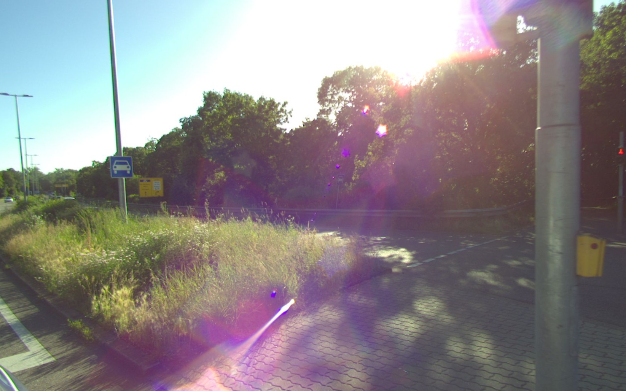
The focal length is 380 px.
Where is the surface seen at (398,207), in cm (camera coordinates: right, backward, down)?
(408, -1810, 55)

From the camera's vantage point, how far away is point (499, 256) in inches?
328

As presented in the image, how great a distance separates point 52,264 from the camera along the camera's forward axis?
22.4 feet

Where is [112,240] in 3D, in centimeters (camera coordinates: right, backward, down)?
(-459, -872, 100)

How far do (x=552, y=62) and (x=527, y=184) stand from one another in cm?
2617

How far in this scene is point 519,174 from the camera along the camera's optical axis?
2338 cm

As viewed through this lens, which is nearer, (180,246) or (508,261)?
(180,246)

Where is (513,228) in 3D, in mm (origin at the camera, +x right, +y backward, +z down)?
(7913, -14925, 1287)

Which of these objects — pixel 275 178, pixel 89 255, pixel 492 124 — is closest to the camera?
pixel 89 255

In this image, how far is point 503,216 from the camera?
18099 millimetres

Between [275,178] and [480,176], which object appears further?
[275,178]

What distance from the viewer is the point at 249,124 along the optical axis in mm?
27605

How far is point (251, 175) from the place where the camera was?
1191 inches

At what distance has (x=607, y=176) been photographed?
104 feet

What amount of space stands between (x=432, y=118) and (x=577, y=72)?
61.0ft

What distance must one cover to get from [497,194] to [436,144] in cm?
370

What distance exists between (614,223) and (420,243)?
9.83 m

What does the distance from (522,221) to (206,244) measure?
14.0 meters

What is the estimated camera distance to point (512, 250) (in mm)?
9270

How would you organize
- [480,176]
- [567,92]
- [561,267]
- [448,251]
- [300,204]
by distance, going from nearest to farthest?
1. [567,92]
2. [561,267]
3. [448,251]
4. [480,176]
5. [300,204]

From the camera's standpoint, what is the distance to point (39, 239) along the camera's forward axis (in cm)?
1005

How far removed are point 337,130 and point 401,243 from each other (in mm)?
46626

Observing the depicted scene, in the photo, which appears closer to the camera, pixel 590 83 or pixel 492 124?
pixel 590 83
